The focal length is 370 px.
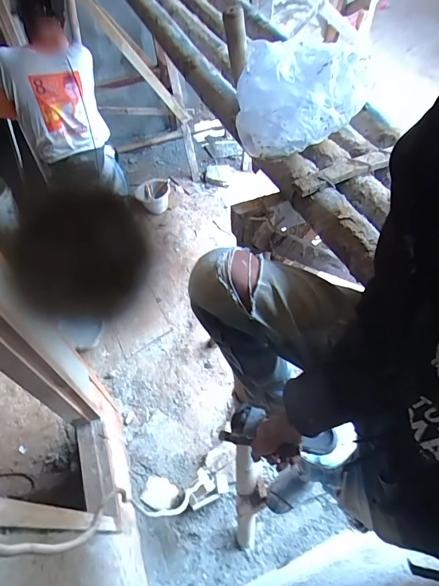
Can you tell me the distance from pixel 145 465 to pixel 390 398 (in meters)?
1.592

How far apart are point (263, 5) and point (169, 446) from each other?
2622mm

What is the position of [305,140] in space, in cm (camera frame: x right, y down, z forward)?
(13.0, -22.9, 55.7)

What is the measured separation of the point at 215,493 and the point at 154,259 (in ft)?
4.699

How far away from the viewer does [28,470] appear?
70.83 inches

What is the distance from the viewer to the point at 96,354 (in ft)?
6.825

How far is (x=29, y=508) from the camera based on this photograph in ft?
2.129

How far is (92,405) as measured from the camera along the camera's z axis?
52.95 inches

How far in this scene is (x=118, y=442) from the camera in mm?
1762

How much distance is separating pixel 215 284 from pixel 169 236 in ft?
6.811

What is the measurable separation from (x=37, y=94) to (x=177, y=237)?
4.004 ft

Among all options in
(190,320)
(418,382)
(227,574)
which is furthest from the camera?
(190,320)

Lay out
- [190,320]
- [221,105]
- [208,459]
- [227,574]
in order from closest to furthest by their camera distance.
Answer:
[221,105], [227,574], [208,459], [190,320]

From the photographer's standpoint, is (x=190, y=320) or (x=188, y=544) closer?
(x=188, y=544)

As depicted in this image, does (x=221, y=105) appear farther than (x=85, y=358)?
No

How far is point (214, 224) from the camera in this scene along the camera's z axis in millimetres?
2617

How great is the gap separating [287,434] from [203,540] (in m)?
1.230

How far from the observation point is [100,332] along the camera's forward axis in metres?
2.135

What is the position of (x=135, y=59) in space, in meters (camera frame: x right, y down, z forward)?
(-0.524, -1.459, 2.313)

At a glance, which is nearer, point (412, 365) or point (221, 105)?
point (412, 365)

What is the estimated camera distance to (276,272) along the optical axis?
20.99 inches

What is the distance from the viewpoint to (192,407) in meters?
1.918

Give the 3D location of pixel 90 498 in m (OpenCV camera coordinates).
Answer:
(-0.430, 0.684, 1.234)
